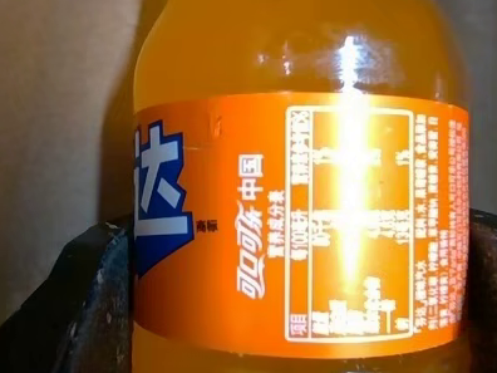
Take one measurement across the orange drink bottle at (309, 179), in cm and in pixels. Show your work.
Real size ≈ 5.4 cm
Opposite edges: (134, 179), (467, 179)
Size in pixels = 467 - 134 = 333 px
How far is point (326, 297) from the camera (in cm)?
6.8
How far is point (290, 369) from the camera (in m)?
0.069
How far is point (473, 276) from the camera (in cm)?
8.3
